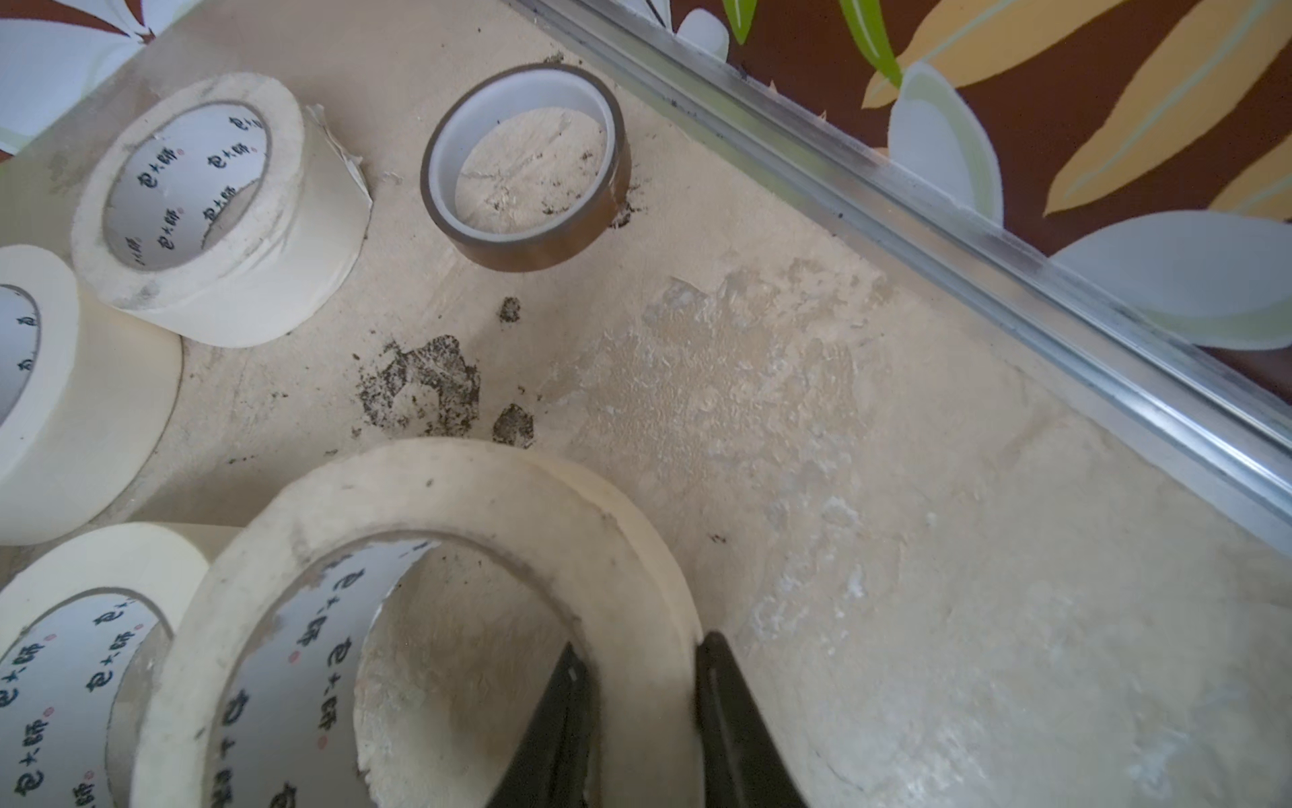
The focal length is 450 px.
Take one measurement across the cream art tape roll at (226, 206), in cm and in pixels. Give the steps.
True span: about 11.0 cm
Edges: (175, 331), (278, 82)
Apparent span = sqrt((278 - 175)^2 + (331 - 82)^2) = 269 px
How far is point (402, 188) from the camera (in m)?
0.220
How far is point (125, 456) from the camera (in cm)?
19.2
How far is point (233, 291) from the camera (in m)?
0.180
